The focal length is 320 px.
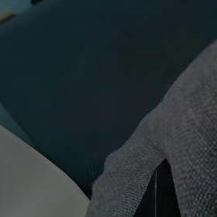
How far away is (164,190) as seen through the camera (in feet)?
0.243

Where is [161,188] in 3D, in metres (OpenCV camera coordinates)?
(0.013, 0.019, 0.075)

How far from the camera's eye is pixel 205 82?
0.078 meters

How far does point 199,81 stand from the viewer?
81 millimetres

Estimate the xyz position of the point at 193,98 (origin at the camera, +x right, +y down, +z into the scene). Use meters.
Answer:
(0.022, -0.003, 0.079)

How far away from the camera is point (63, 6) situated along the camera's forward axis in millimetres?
905

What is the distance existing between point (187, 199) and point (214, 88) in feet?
0.089

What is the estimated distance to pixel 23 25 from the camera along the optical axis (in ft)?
2.929

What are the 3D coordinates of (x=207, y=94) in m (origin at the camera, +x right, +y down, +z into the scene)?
(0.024, -0.004, 0.075)

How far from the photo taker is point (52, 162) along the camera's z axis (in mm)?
937

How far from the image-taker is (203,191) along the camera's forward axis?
6.8 centimetres

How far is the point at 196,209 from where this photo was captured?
67mm

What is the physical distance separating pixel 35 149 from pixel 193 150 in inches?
35.28

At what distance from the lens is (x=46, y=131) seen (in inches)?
36.56
